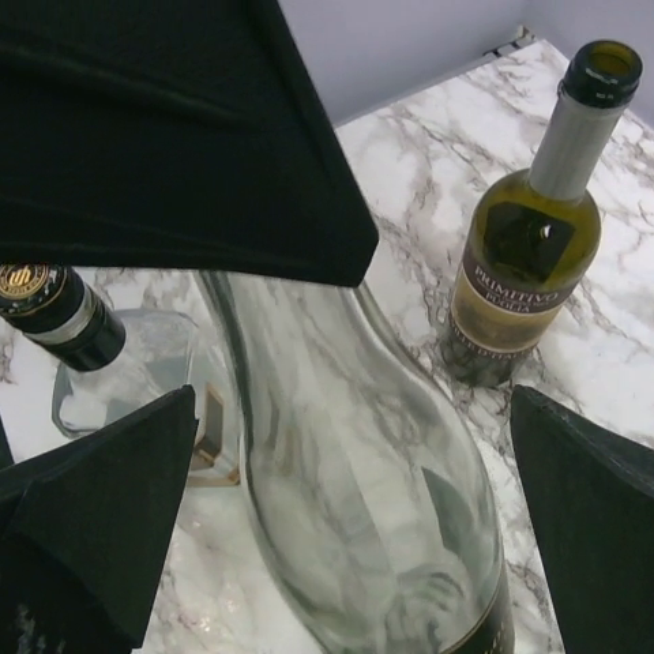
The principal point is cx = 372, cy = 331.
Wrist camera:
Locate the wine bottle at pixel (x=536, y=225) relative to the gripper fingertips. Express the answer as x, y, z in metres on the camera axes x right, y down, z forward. [0.092, -0.075, 0.132]
